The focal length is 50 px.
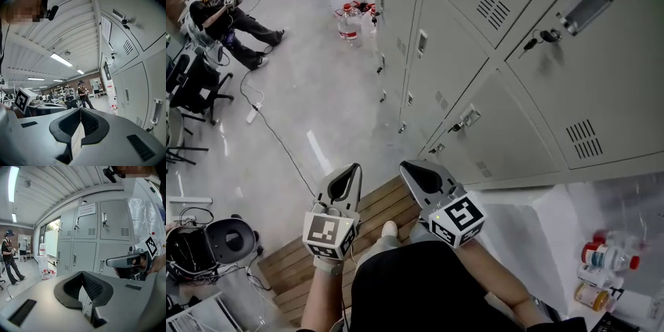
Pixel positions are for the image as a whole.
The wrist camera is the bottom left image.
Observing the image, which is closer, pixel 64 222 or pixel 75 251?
pixel 75 251

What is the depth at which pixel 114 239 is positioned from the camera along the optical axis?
36.7 cm

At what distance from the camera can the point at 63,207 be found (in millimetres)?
1282

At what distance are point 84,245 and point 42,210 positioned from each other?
271.3cm

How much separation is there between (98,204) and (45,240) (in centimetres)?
328.5

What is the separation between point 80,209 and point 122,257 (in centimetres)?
64.7

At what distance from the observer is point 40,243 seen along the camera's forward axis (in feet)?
8.988

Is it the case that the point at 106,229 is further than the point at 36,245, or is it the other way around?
the point at 36,245

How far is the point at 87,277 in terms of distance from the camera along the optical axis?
0.085 meters

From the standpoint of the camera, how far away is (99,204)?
0.400 metres

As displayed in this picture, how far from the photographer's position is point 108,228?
0.383 m

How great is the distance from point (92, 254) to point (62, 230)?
1.711ft

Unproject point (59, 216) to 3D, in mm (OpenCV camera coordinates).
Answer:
(-1018, -1471, 1794)

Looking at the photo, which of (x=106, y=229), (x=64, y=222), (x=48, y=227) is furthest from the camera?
(x=48, y=227)

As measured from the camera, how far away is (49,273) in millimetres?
1283

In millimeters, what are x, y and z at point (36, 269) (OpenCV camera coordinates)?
(-2173, 1011, 1669)

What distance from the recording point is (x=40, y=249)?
4.588 feet

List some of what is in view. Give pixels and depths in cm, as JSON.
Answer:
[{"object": "lockers", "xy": [87, 229], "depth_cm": 47.0}]
